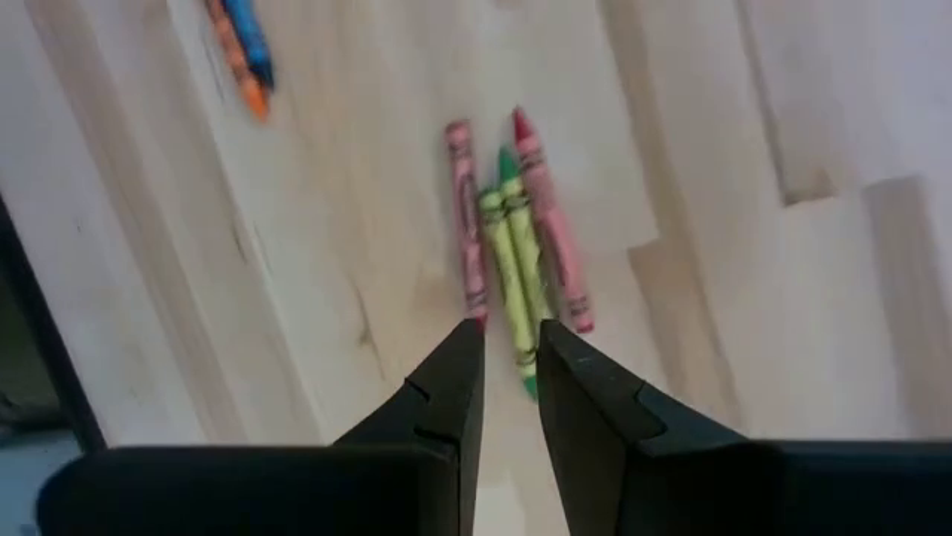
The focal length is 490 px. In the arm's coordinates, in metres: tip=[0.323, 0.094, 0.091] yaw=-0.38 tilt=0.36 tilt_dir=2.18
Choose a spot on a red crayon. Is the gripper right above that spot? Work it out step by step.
Red crayon: pixel (546, 213)
Going straight down, the gripper lands at: (568, 276)
Offset right in the image ≈ -0.009 m
Offset up in the image ≈ 0.025 m
Image right, in the arm's axes = (cos(yaw), sin(yaw)) = (cos(-0.38), sin(-0.38)) = (0.929, -0.371)
Image up, in the arm's axes = (-sin(yaw), cos(yaw)) = (0.371, 0.929)
Move = offset right × image right + offset up × image up = -0.009 × (0.929, -0.371) + 0.025 × (0.371, 0.929) = (0.001, 0.027) m
New position = tip + move = (0.323, 0.094) + (0.001, 0.027) = (0.324, 0.121) m
Length of the move = √(0.001² + 0.027²) = 0.027 m
Lined up (within 0.02 m)? 0.027 ≥ 0.02, so no
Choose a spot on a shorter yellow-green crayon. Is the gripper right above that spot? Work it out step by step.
Shorter yellow-green crayon: pixel (491, 200)
Going straight down, the gripper lands at: (568, 276)
Offset right in the image ≈ -0.030 m
Offset up in the image ≈ 0.030 m
Image right, in the arm's axes = (cos(yaw), sin(yaw)) = (cos(-0.38), sin(-0.38)) = (0.929, -0.371)
Image up, in the arm's axes = (-sin(yaw), cos(yaw)) = (0.371, 0.929)
Move = offset right × image right + offset up × image up = -0.030 × (0.929, -0.371) + 0.030 × (0.371, 0.929) = (-0.017, 0.039) m
New position = tip + move = (0.323, 0.094) + (-0.017, 0.039) = (0.306, 0.133) m
Length of the move = √((-0.017)² + 0.039²) = 0.043 m
Lined up (within 0.02 m)? 0.043 ≥ 0.02, so no
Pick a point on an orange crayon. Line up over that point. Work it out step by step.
Orange crayon: pixel (253, 91)
Going straight down, the gripper lands at: (568, 276)
Offset right in the image ≈ -0.135 m
Offset up in the image ≈ 0.075 m
Image right, in the arm's axes = (cos(yaw), sin(yaw)) = (cos(-0.38), sin(-0.38)) = (0.929, -0.371)
Image up, in the arm's axes = (-sin(yaw), cos(yaw)) = (0.371, 0.929)
Move = offset right × image right + offset up × image up = -0.135 × (0.929, -0.371) + 0.075 × (0.371, 0.929) = (-0.098, 0.120) m
New position = tip + move = (0.323, 0.094) + (-0.098, 0.120) = (0.225, 0.214) m
Length of the move = √((-0.098)² + 0.120²) = 0.155 m
Lined up already (within 0.02 m)? 0.155 ≥ 0.02, so no
